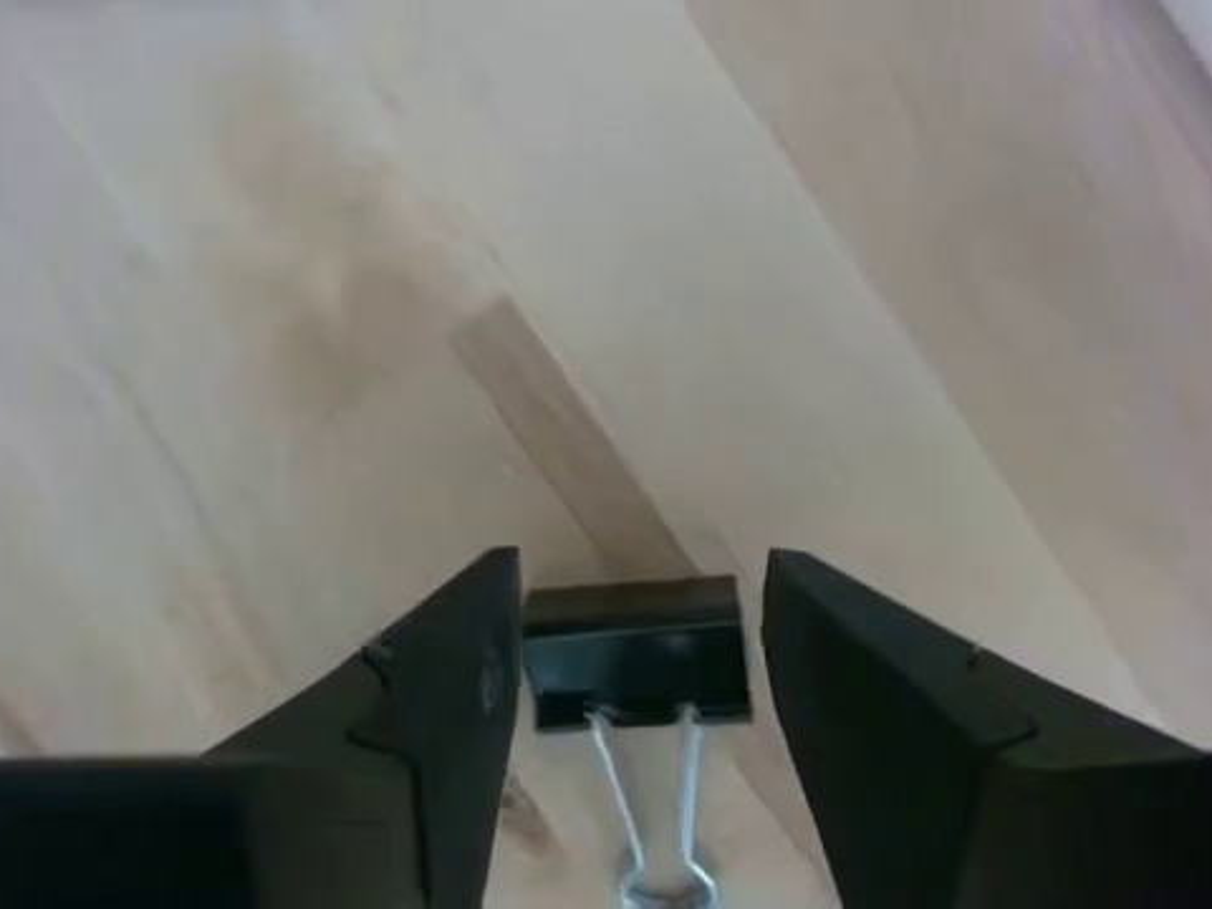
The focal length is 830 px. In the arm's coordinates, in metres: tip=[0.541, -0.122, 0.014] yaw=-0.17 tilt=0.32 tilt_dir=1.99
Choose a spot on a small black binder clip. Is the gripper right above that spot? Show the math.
Small black binder clip: pixel (635, 655)
Going straight down, the gripper lands at: (663, 572)
Error right in the picture ≈ -0.002 m
Error up in the picture ≈ -0.010 m
Picture right, in the arm's axes = (cos(yaw), sin(yaw)) = (cos(-0.17), sin(-0.17)) = (0.986, -0.169)
Picture up, in the arm's axes = (-sin(yaw), cos(yaw)) = (0.169, 0.986)
Move = error right × picture right + error up × picture up = -0.002 × (0.986, -0.169) + (-0.010) × (0.169, 0.986) = (-0.004, -0.010) m
Target = tip + move = (0.541, -0.122) + (-0.004, -0.010) = (0.537, -0.132) m
Length of the move = √((-0.004)² + (-0.010)²) = 0.011 m
Lined up (within 0.02 m)? 0.011 < 0.02, so yes
